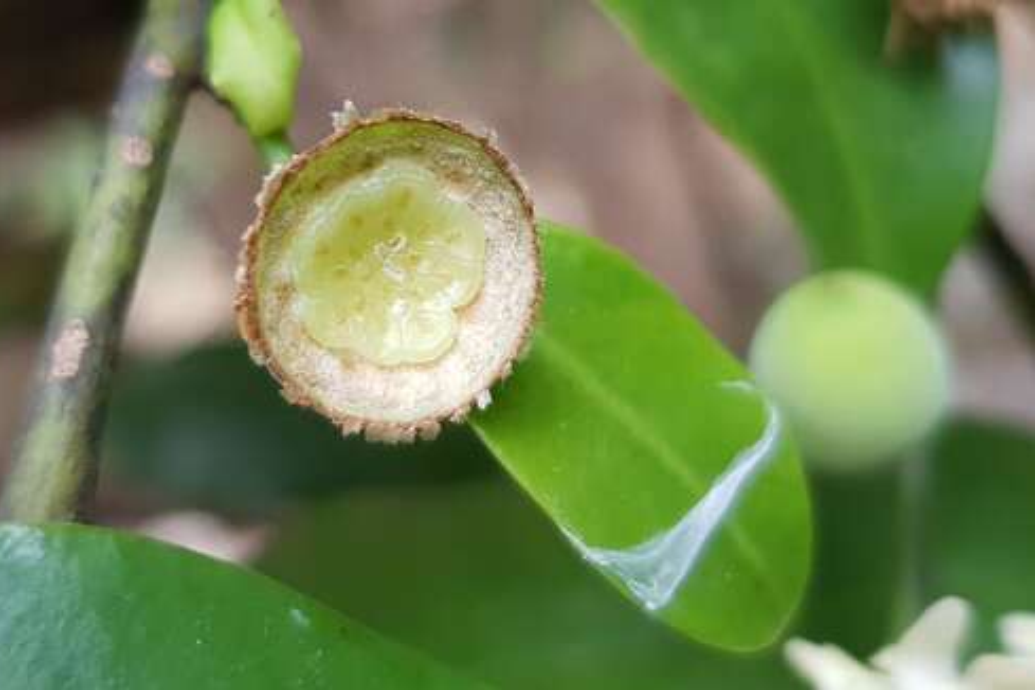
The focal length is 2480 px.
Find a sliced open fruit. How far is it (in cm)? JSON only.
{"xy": [390, 276], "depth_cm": 14.5}
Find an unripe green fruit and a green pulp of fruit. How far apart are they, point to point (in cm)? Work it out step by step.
Unripe green fruit: pixel (851, 367), depth ≈ 15.7 cm
Green pulp of fruit: pixel (388, 265), depth ≈ 14.5 cm
Offset in the image plane ≈ 3.0 cm
Depth offset = 15.7 − 14.5 = 1.2 cm
Total distance = √(offset in the image plane² + depth offset²) = √(3.0² + 1.2²) = 3.2 cm
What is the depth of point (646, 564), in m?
0.138
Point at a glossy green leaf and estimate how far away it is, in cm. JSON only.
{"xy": [652, 451], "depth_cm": 14.3}
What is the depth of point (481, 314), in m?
0.140
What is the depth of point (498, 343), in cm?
13.9
